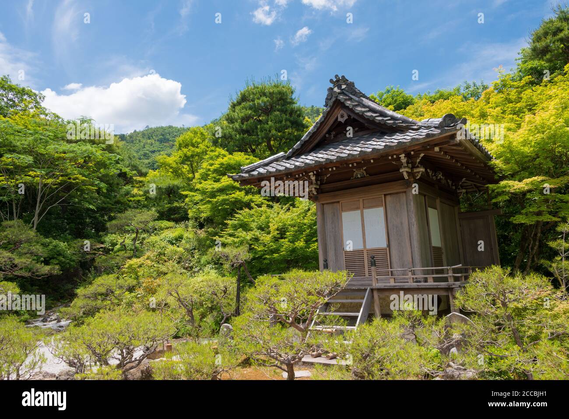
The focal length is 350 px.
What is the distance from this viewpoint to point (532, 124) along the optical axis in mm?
9500

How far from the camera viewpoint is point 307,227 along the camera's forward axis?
578 inches

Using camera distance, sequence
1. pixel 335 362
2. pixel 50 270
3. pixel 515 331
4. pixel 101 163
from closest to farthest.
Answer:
1. pixel 515 331
2. pixel 335 362
3. pixel 50 270
4. pixel 101 163

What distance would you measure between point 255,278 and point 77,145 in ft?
38.4

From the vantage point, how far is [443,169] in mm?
10094

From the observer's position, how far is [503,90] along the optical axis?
15023mm

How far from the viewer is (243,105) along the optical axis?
24312mm

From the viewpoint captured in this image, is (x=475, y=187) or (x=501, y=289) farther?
(x=475, y=187)

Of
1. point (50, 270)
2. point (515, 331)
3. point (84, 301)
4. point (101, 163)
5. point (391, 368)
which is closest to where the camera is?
point (391, 368)

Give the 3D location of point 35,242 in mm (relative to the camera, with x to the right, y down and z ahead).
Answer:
(-11213, 1477, 15828)

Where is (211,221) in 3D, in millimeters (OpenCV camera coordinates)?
(-4337, 729, 20938)

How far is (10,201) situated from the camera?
822 inches

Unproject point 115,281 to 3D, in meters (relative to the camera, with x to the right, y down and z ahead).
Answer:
(-6.06, 2.58, 12.64)

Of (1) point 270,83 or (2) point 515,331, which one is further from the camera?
(1) point 270,83

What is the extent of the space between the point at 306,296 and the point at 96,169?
19.4 m

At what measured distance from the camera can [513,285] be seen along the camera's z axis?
16.2 ft

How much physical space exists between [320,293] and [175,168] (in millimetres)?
24354

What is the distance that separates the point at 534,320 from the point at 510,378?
0.91 meters

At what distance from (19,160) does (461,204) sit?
20.1 metres

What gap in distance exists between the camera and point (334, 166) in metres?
8.48

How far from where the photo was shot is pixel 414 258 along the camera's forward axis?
8.23 meters

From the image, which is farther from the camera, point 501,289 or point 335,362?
point 335,362
